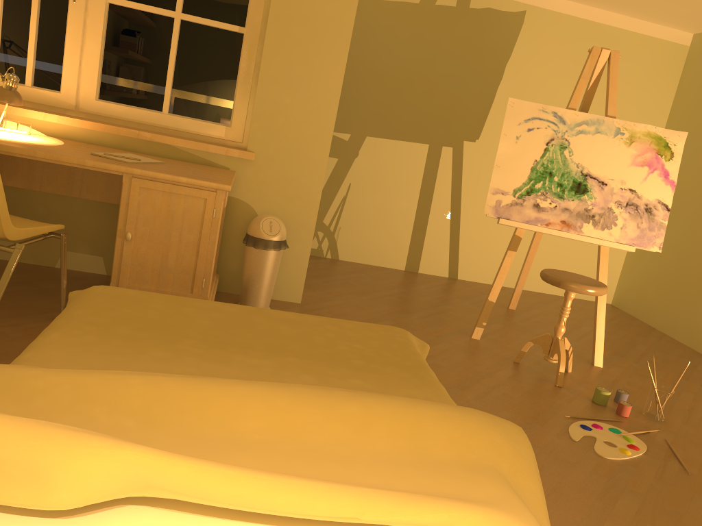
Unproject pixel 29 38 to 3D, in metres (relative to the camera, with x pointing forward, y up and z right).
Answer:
(3.24, 1.20, -1.71)

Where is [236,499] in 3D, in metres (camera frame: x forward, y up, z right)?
(1.01, -0.39, -0.19)

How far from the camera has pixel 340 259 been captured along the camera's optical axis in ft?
16.7

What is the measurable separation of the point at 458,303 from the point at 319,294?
1132 mm

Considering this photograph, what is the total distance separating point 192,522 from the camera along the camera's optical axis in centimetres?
102

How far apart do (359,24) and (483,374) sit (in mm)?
2929

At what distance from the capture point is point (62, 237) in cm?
256

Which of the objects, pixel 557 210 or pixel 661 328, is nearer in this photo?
pixel 557 210

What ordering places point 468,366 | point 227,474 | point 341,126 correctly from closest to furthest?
point 227,474 → point 468,366 → point 341,126

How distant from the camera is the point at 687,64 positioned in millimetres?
5096

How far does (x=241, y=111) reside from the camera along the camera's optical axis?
3480 millimetres

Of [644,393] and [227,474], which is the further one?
[644,393]

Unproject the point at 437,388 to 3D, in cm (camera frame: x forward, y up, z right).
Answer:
(169, -35, 24)

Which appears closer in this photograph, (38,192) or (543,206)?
(38,192)

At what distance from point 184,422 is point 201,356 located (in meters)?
0.37

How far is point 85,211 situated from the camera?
337 centimetres

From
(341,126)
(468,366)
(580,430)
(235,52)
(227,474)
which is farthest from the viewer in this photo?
(341,126)

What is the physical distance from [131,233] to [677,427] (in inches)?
108

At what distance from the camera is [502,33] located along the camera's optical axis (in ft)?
15.9

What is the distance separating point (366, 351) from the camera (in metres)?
1.88

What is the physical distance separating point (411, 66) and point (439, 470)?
160 inches

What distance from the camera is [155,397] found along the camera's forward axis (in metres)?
1.25

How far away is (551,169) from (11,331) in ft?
9.61
